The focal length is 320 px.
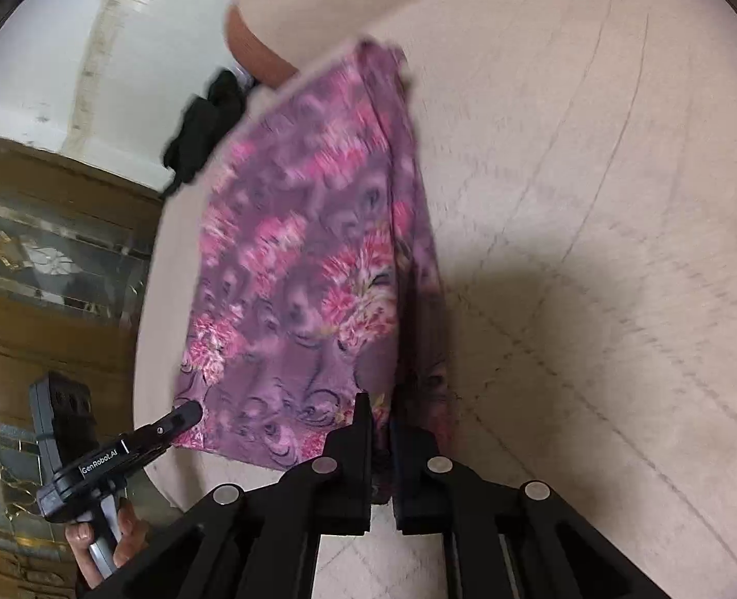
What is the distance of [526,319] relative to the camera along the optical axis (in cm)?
12.2

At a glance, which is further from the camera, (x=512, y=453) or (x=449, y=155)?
(x=449, y=155)

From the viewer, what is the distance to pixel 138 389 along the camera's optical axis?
0.573 m

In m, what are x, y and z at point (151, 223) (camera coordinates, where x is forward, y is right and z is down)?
(1.052, -0.891, -0.324)

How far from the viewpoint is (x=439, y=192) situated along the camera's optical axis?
0.174m

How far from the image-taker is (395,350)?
12.7 cm

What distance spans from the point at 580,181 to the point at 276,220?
18.7cm

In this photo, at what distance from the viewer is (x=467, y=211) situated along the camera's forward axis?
6.23 inches

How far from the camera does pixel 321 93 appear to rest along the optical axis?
0.215m

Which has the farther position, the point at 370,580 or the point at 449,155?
the point at 449,155

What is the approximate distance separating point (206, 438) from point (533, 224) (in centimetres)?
25.3

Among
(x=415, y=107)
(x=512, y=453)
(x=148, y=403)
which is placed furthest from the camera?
(x=148, y=403)

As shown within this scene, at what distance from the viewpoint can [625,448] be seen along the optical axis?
7.9cm

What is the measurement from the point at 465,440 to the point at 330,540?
10.9 centimetres

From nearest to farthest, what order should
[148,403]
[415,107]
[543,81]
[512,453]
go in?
[512,453] → [543,81] → [415,107] → [148,403]

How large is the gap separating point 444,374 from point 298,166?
0.168m

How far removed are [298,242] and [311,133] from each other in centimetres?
8.9

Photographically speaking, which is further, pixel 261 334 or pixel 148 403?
pixel 148 403

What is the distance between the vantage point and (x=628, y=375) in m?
0.088

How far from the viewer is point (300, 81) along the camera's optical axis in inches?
17.62

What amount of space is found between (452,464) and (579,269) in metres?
0.096

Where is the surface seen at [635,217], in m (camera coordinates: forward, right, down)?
(0.099, 0.117, -0.039)

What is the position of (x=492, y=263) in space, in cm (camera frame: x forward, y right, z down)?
(14.1, 5.8, -1.7)
